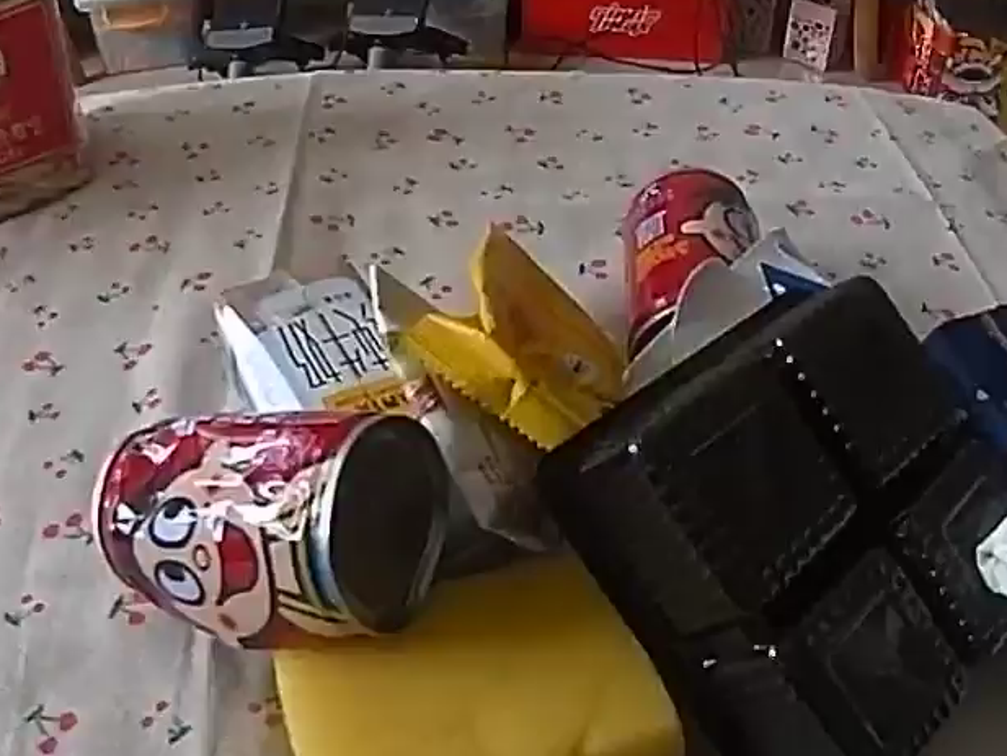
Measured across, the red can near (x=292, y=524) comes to 5.3 cm.
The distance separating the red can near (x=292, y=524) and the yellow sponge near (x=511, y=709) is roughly 6.4 cm.
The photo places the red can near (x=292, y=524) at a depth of 20.8 cm.
